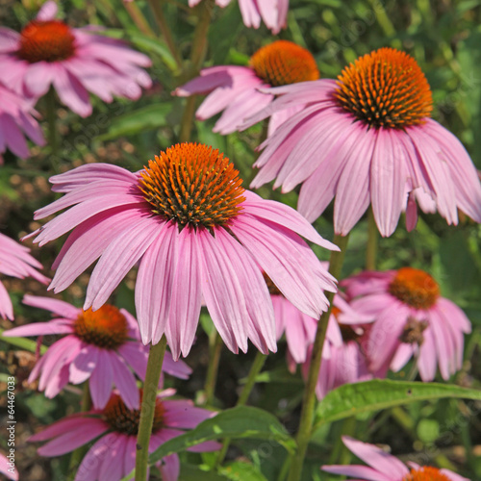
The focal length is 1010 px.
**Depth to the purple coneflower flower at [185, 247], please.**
0.296 metres.

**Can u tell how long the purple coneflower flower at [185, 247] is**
0.090 metres.

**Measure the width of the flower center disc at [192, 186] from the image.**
0.033 metres.

